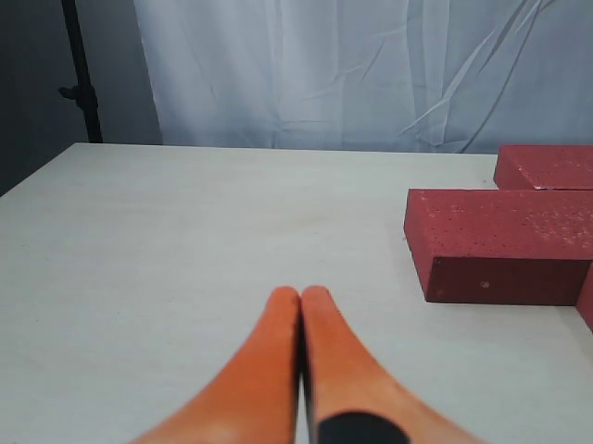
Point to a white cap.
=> not in view
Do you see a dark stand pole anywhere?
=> yes
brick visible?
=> yes
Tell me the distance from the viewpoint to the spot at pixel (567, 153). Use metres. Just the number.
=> 0.556
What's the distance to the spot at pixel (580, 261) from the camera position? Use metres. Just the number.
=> 0.371
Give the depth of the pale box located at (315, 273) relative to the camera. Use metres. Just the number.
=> not visible
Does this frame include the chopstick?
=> no
